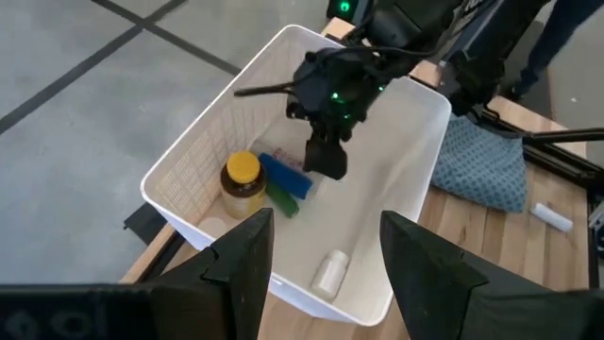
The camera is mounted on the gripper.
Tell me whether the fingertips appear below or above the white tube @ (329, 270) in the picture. In the picture, the fingertips are above the white tube @ (329, 270).
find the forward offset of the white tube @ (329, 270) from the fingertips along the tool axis Around 322mm to go.
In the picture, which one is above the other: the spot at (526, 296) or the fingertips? In the picture, the fingertips are above the spot at (526, 296).
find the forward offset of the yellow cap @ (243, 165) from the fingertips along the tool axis Around 336mm to go.
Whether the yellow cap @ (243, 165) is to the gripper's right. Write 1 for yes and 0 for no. 0
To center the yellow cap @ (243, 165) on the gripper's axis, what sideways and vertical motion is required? Shift 103mm to the left and 91mm down.
